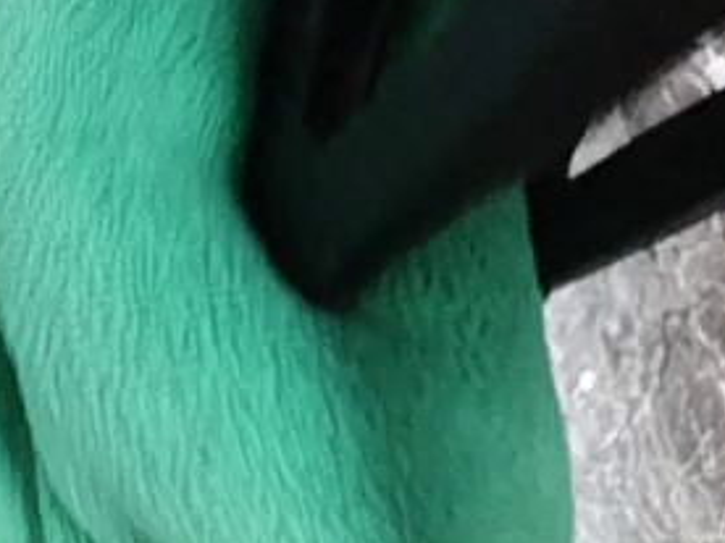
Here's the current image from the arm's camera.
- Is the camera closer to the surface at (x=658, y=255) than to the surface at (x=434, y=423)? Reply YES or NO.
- NO
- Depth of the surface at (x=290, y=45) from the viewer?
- roughly 8.0 centimeters
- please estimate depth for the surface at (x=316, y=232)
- roughly 7.8 centimeters
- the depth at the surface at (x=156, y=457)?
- roughly 7.8 centimeters
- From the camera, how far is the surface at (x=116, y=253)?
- roughly 7.7 centimeters
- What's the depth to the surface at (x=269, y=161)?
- roughly 8.3 centimeters
